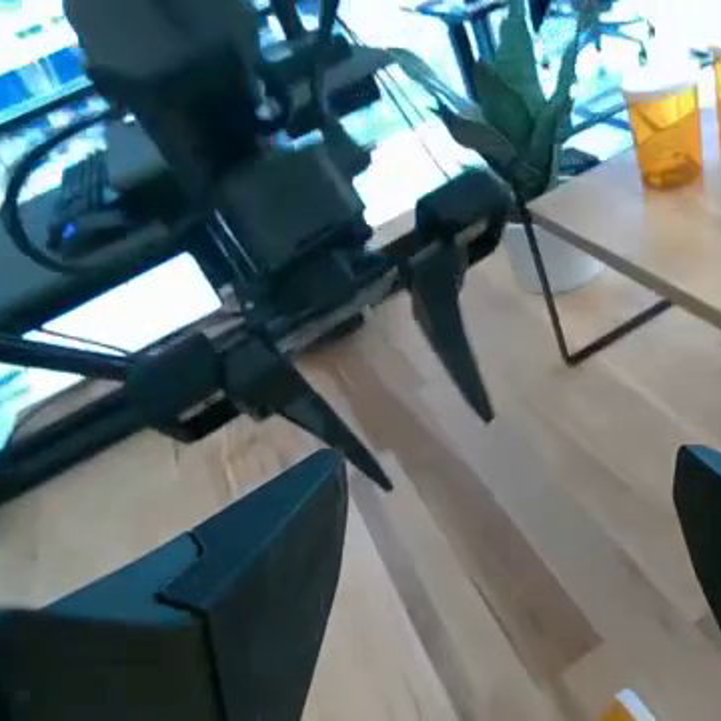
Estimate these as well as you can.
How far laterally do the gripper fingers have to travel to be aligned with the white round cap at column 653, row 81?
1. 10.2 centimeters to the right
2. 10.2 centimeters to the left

1. 10.2 centimeters to the right

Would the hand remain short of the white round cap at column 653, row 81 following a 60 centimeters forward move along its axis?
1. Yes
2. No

2. No

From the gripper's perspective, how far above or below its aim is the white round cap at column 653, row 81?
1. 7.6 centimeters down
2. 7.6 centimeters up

2. 7.6 centimeters up

